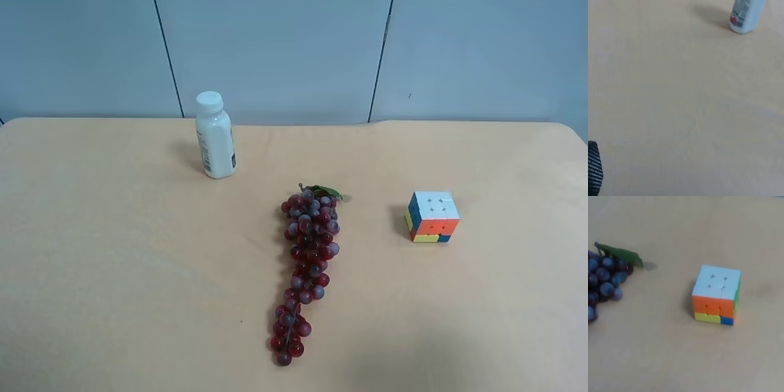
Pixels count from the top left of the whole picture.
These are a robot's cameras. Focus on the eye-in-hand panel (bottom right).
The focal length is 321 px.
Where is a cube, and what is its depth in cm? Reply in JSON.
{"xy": [716, 295], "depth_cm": 39.4}
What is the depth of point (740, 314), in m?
0.441
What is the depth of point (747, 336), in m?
0.421
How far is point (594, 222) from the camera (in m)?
0.560
